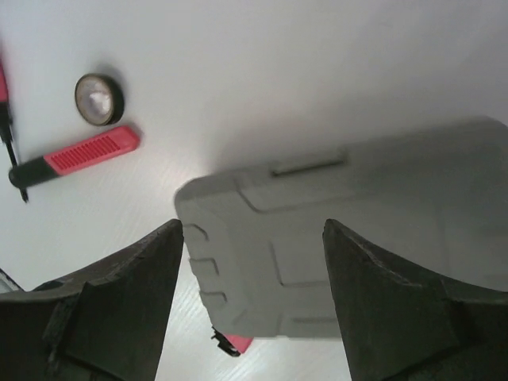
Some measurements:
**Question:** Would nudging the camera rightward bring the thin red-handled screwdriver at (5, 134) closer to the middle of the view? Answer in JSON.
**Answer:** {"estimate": "no"}

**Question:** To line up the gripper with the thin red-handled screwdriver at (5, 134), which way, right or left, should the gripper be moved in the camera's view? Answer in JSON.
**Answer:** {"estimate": "left"}

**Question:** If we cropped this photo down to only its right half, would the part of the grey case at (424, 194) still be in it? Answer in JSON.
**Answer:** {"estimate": "yes"}

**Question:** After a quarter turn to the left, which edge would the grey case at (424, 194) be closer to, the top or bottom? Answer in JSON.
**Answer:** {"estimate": "top"}

